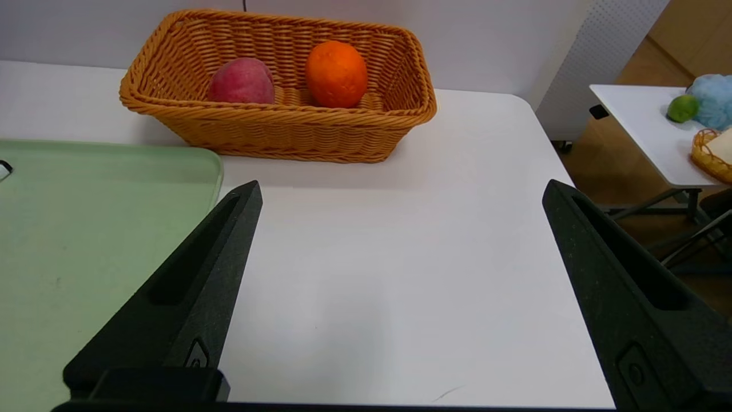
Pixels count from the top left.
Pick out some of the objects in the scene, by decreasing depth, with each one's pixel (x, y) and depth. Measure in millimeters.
green lime: [684, 107], 997 mm
small wicker basket: [701, 156], 882 mm
orange fruit: [337, 75], 408 mm
brown wicker basket: [168, 80], 393 mm
red peach: [242, 80], 366 mm
green tray: [83, 226], 331 mm

